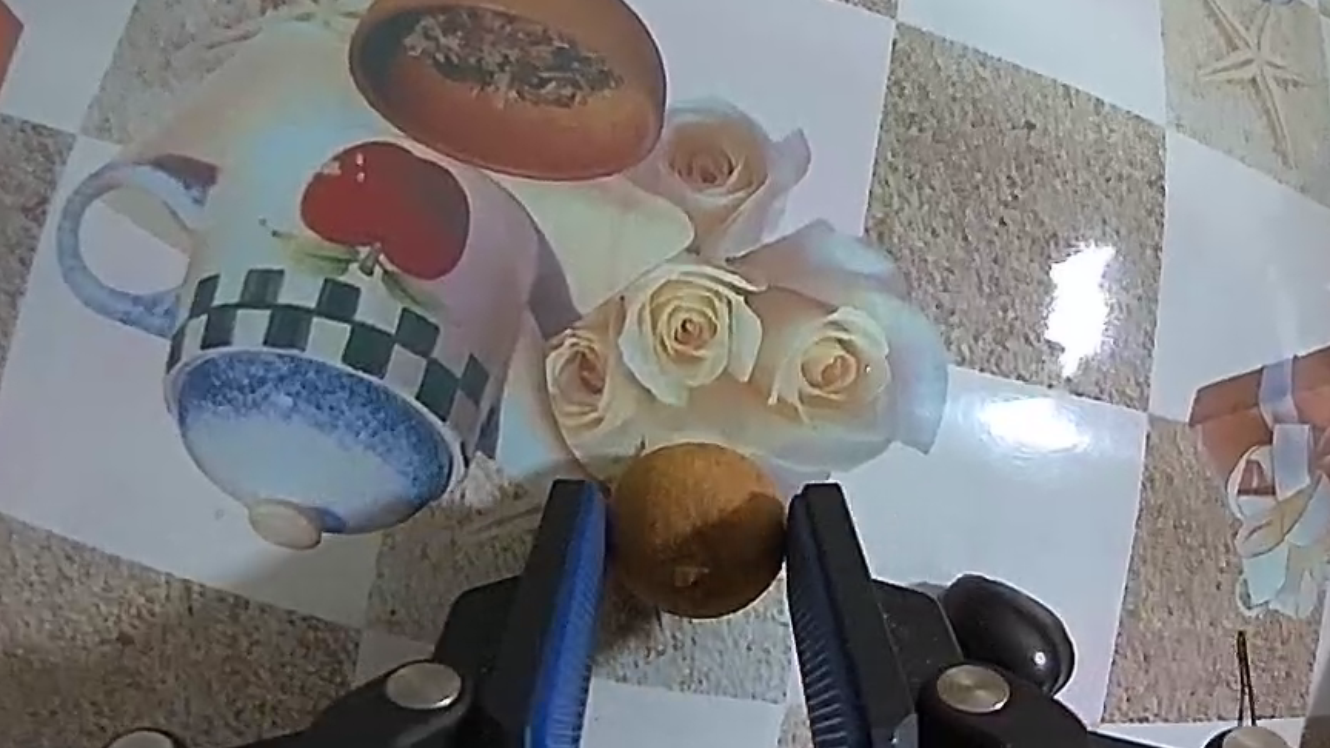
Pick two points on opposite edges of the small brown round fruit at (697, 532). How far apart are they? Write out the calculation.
Real size ≈ 2.4 cm
Endpoints: (697, 442), (697, 617)
Apparent size = 617 − 442 = 175 px
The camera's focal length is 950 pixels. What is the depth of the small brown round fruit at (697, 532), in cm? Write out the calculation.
Distance = focal length × real size / apparent size = 950 × 2.4 / 175 = 13.0 cm
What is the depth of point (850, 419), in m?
0.15
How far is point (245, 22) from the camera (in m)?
0.14
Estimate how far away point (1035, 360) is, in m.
0.17
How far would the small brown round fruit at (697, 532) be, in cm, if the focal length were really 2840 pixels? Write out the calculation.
Distance = focal length × real size / apparent size = 2840 × 2.4 / 175 = 38.9 cm
